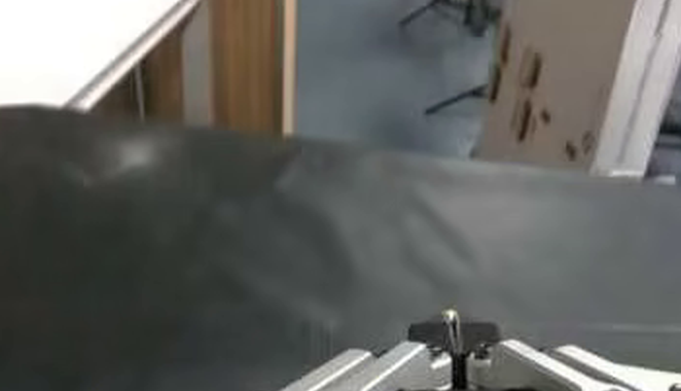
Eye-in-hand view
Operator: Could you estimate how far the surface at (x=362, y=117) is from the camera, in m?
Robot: 2.343 m
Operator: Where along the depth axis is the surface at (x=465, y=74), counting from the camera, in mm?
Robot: 2771 mm
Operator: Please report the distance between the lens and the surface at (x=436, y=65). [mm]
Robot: 2829 mm
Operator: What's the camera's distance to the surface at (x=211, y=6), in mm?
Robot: 1009 mm
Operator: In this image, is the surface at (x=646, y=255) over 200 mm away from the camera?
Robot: yes
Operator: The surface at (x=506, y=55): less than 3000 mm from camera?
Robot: yes
